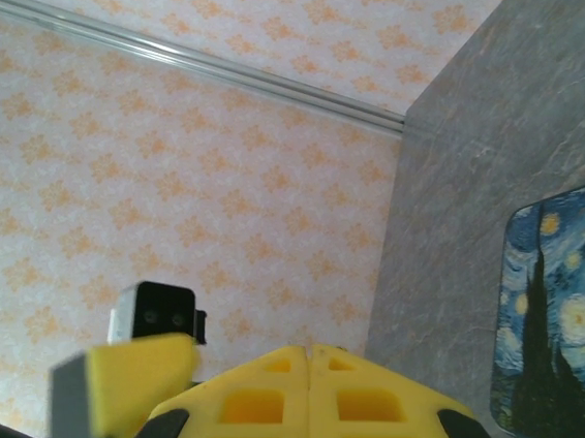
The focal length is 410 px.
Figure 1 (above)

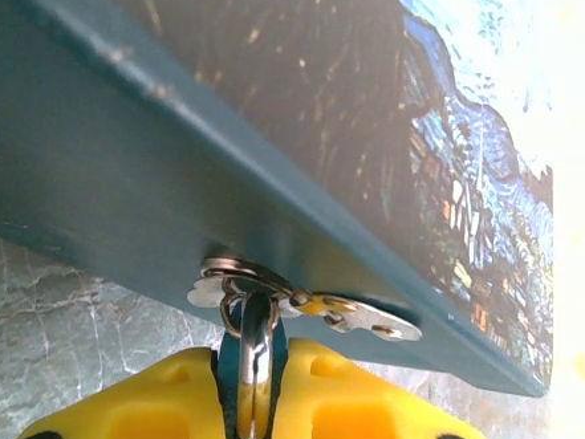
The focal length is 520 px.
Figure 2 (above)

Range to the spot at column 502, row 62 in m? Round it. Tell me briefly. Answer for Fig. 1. Approximately 0.46 meters.
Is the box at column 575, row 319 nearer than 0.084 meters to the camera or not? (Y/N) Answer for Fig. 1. N
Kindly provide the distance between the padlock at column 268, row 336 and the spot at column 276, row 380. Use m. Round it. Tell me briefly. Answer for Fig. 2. It's about 0.01 meters.
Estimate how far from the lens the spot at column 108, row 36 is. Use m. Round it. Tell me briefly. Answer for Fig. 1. Somewhere near 0.79 meters.
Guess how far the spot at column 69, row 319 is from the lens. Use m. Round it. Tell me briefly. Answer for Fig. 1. Around 0.69 meters.
